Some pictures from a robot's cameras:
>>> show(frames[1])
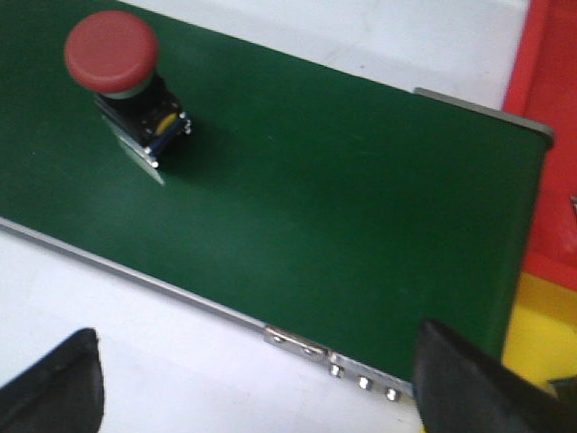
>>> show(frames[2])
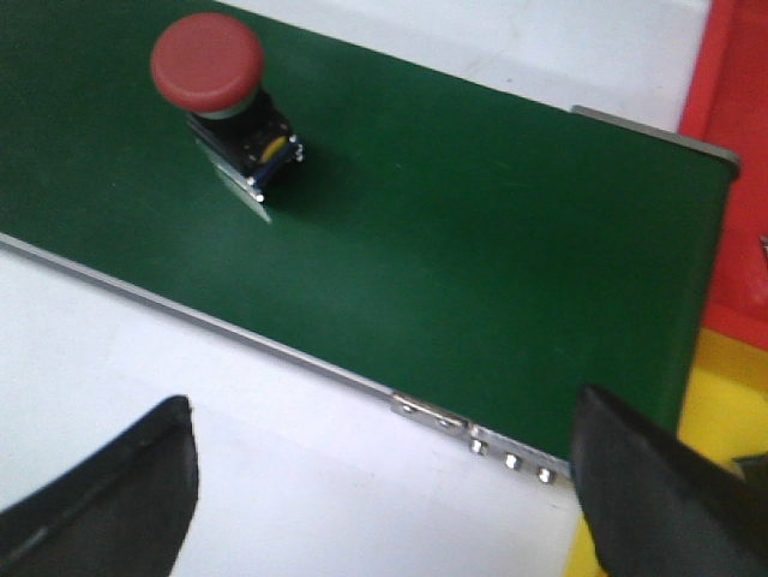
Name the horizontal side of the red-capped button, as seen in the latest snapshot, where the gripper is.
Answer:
right
